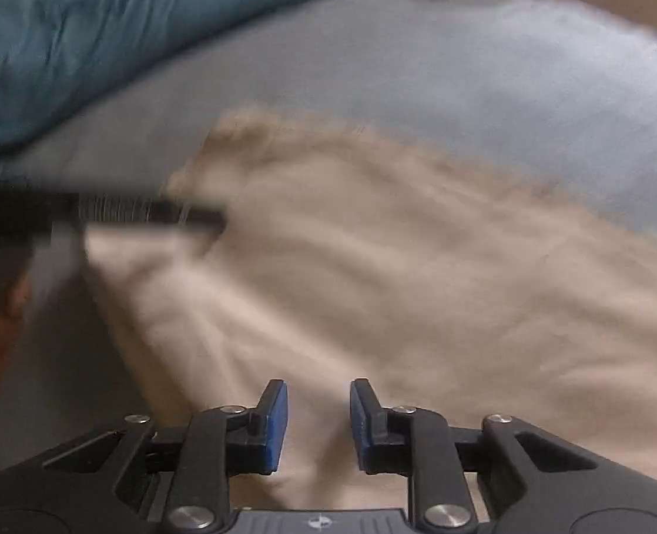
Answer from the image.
**Depth of the surface at column 328, row 272 from the viewer in cm?**
24 centimetres.

**Estimate how far from the lens the surface at column 577, row 99 is. Answer in cm.**
40 centimetres.

**How far away does the surface at column 385, row 176 sit from the point where this was shot in cm?**
29 centimetres.

**Tell me how far into the scene the surface at column 243, row 228 sits, measured from the camera. Answer in cm.**
27 centimetres.

**In this picture, how far from the camera is the surface at column 431, row 478 in cm?**
7 centimetres.

**So how far away from us is the surface at column 424, row 69 in this picture in cm?**
48 centimetres.

